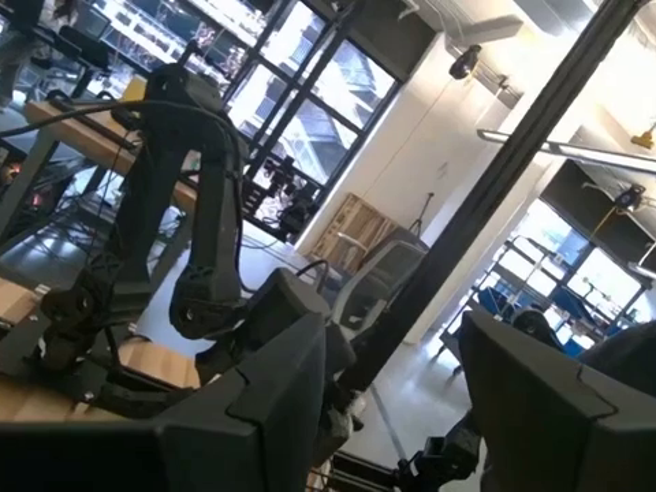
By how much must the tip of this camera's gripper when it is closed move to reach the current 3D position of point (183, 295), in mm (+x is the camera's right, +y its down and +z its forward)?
(-171, 33, 376)

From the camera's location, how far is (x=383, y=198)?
15.230 ft

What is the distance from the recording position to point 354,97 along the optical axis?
14.690 ft

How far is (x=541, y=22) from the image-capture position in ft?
8.81

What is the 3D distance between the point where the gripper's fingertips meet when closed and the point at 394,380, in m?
3.82

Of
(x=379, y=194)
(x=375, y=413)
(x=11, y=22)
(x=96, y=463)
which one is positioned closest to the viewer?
(x=96, y=463)

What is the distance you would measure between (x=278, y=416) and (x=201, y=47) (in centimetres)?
438.1

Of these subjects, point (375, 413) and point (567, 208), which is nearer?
point (375, 413)

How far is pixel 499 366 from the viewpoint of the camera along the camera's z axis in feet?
0.27

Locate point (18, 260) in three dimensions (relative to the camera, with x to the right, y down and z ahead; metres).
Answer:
(-1.345, 0.063, 2.008)

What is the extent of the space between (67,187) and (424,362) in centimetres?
356.5

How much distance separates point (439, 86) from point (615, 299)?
3.06 meters

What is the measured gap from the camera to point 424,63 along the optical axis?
14.399 ft

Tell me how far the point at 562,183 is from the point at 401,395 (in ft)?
9.50

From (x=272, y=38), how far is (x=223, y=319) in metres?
4.07

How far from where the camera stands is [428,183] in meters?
4.60

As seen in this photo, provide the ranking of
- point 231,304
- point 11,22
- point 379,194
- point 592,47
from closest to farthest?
point 231,304 < point 592,47 < point 11,22 < point 379,194

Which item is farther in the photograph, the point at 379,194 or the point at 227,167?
the point at 379,194

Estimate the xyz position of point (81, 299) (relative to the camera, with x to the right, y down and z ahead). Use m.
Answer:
(-0.288, 0.063, 0.536)

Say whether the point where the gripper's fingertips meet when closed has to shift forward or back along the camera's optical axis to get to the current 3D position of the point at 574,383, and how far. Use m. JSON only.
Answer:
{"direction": "back", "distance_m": 0.043}

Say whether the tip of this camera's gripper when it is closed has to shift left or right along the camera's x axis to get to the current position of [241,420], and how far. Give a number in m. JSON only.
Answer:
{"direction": "left", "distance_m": 0.029}

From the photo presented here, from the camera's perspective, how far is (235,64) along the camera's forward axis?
398.5cm

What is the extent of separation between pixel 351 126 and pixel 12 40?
9.300 feet

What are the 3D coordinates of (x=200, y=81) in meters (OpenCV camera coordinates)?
(-0.147, -0.191, 0.524)

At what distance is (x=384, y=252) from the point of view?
98.62 inches

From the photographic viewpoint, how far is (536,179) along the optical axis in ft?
13.70
